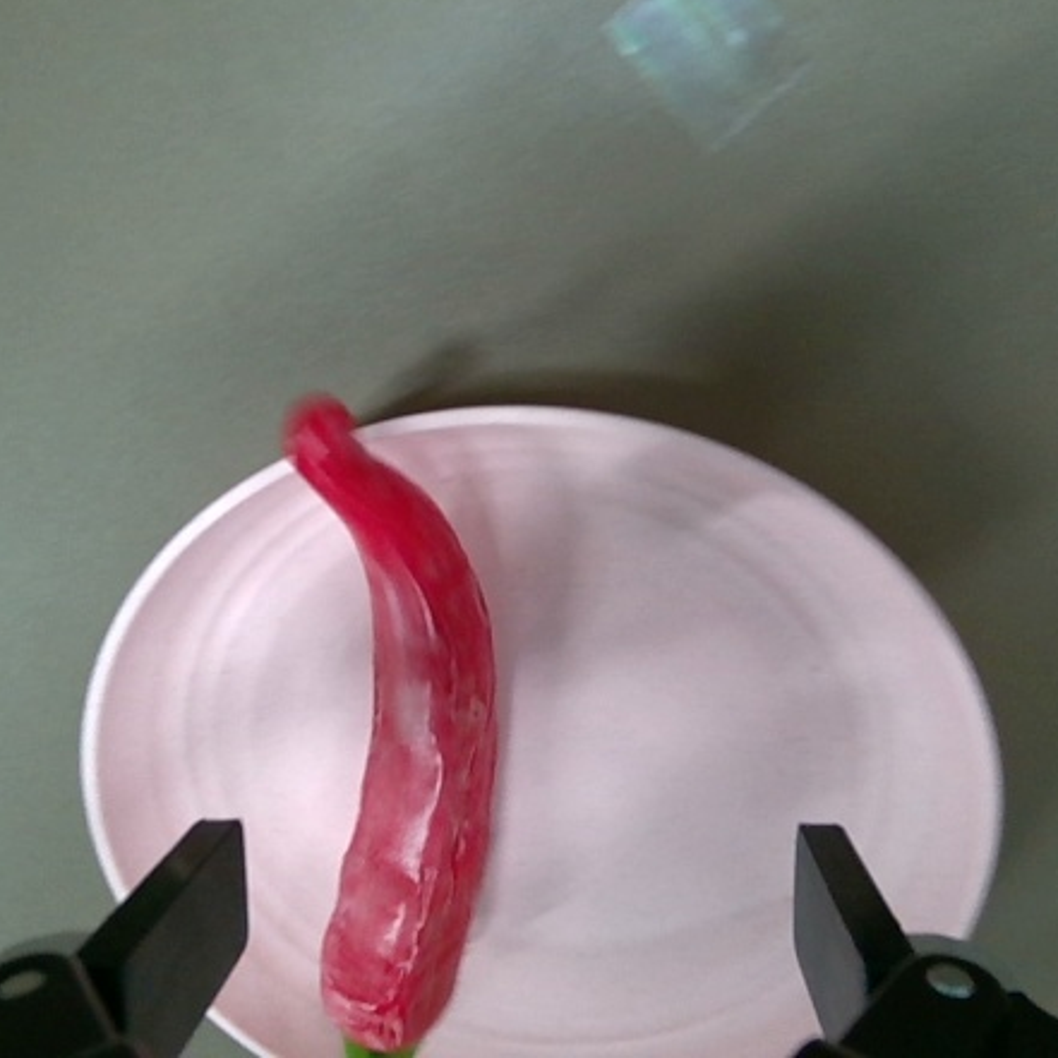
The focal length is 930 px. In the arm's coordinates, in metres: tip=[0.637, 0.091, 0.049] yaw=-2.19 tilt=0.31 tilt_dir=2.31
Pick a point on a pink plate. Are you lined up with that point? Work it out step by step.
Pink plate: pixel (766, 653)
Going straight down, the gripper lands at: (550, 690)
Offset right in the picture ~ 0.047 m
Offset up in the picture ~ 0.011 m
Picture right, in the arm's axes = (cos(yaw), sin(yaw)) = (cos(-2.19), sin(-2.19)) = (-0.580, -0.814)
Picture up, in the arm's axes = (-sin(yaw), cos(yaw)) = (0.814, -0.580)
Move = offset right * picture right + offset up * picture up = 0.047 * (-0.580, -0.814) + 0.011 * (0.814, -0.580) = (-0.018, -0.045) m
Goal = tip + move = (0.637, 0.091) + (-0.018, -0.045) = (0.619, 0.046) m
Length of the move = sqrt((-0.018)**2 + (-0.045)**2) = 0.048 m
Lined up (within 0.02 m)? 0.048 >= 0.02, so no
